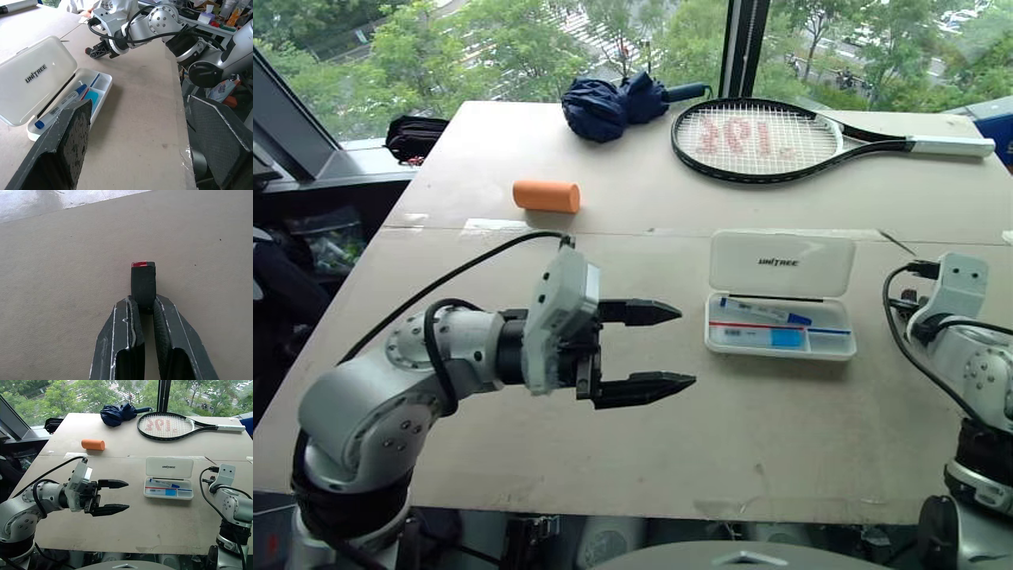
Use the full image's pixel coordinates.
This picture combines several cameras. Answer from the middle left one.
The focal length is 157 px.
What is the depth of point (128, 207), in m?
0.143
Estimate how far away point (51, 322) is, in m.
0.102
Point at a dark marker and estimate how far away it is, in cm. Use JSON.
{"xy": [143, 282], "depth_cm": 9.4}
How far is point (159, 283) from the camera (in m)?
0.115
